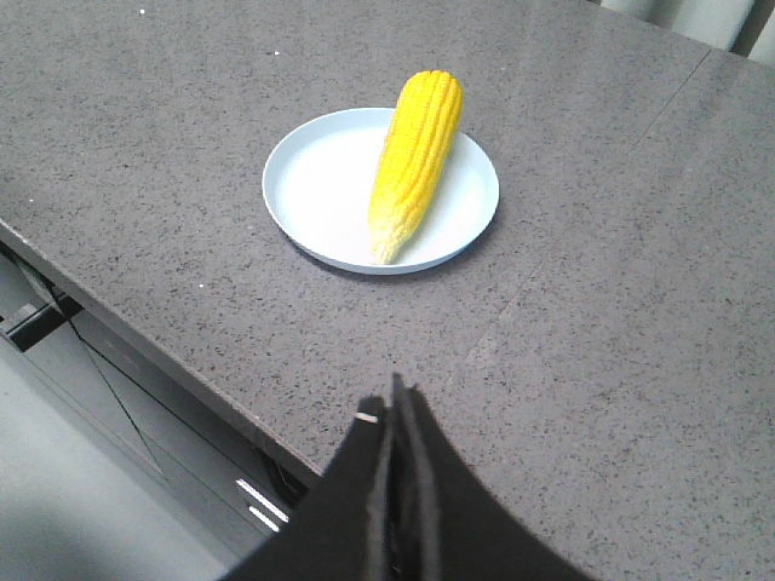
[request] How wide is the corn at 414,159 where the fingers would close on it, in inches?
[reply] about 1.9 inches
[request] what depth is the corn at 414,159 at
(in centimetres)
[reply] about 44.2 centimetres
